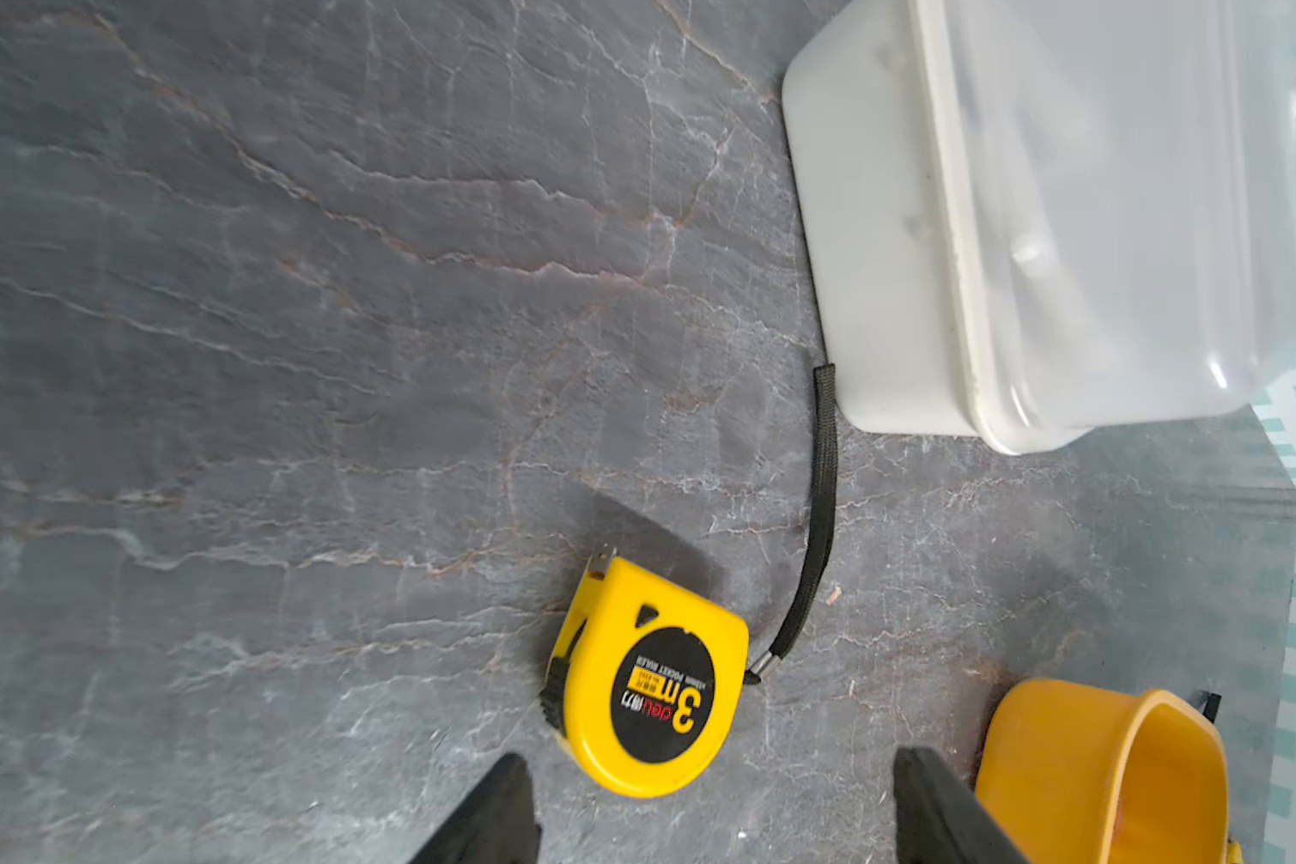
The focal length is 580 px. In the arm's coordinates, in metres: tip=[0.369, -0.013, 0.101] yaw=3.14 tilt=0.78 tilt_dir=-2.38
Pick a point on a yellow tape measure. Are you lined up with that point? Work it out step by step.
Yellow tape measure: pixel (645, 673)
Spot straight below the gripper: (559, 679)
Error right in the picture ≈ 0.022 m
Error up in the picture ≈ -0.001 m
Picture right, in the arm's axes = (cos(yaw), sin(yaw)) = (cos(3.14), sin(3.14)) = (-1.000, 0.002)
Picture up, in the arm's axes = (-sin(yaw), cos(yaw)) = (-0.002, -1.000)
Move = error right × picture right + error up × picture up = 0.022 × (-1.000, 0.002) + (-0.001) × (-0.002, -1.000) = (-0.022, 0.001) m
Goal = tip + move = (0.369, -0.013) + (-0.022, 0.001) = (0.347, -0.012) m
Distance to move = √((-0.022)² + 0.001²) = 0.022 m
Lined up (within 0.02 m)? 0.022 ≥ 0.02, so no
